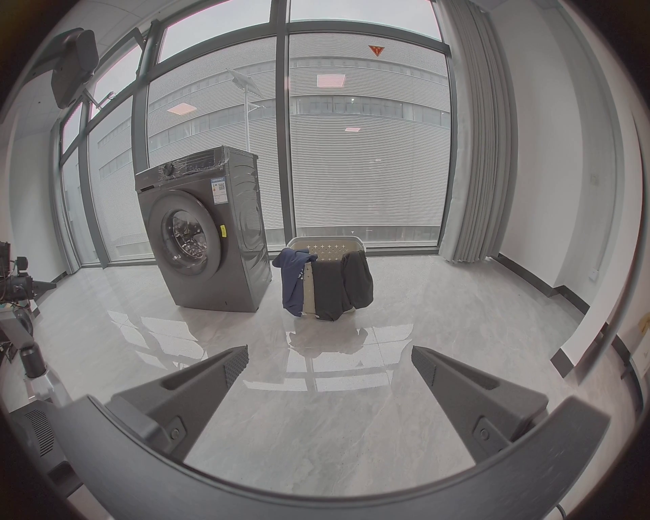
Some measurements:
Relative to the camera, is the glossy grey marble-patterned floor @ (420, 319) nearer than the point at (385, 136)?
yep
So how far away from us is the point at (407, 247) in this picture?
roughly 163 centimetres
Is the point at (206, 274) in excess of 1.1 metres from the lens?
nope
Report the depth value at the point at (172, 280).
roughly 83 centimetres
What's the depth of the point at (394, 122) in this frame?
roughly 117 centimetres
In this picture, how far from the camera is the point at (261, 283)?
roughly 102 centimetres
